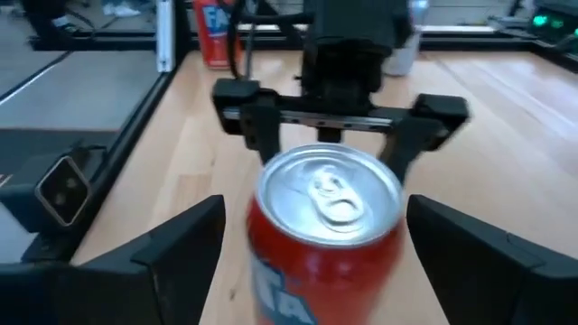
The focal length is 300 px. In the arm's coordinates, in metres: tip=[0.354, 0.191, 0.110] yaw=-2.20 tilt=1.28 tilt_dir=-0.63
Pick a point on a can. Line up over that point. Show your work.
Can: at (330, 227)
Spot straight below the gripper: (317, 215)
Error right in the image ≈ 0.003 m
Error up in the image ≈ -0.013 m
Image right, in the arm's axes = (cos(yaw), sin(yaw)) = (cos(-2.20), sin(-2.20)) = (-0.589, -0.808)
Image up, in the arm's axes = (-sin(yaw), cos(yaw)) = (0.808, -0.589)
Move = error right · image right + error up · image up = 0.003 · (-0.589, -0.808) + (-0.013) · (0.808, -0.589) = (-0.012, 0.005) m
Target = tip + move = (0.354, 0.191) + (-0.012, 0.005) = (0.342, 0.196) m
Distance to move = √((-0.012)² + 0.005²) = 0.013 m
Lined up already (within 0.02 m)? 0.013 < 0.02, so yes
